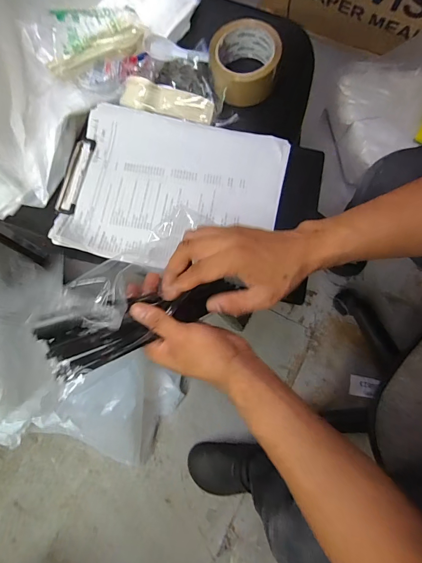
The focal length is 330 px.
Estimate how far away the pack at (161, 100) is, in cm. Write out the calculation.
Opposite edges: (123, 89), (214, 112)
True span ≈ 13.7 cm
Span in the image = sqrt((214 - 123)^2 + (112 - 89)^2) = 94 px
Depth = focal length * true span / span in the image = 330 * 13.7 / 94 = 48.1 cm
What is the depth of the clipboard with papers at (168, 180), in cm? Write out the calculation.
Opposite edges: (84, 176), (277, 215)
True span ≈ 26.5 cm
Span in the image = sqrt((277 - 84)^2 + (215 - 176)^2) = 197 px
Depth = focal length * true span / span in the image = 330 * 26.5 / 197 = 44.4 cm
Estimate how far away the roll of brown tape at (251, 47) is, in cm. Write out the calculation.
Opposite edges: (245, 18), (245, 107)
True span ≈ 12.6 cm
Span in the image = 107 - 18 = 89 px
Depth = focal length * true span / span in the image = 330 * 12.6 / 89 = 46.7 cm
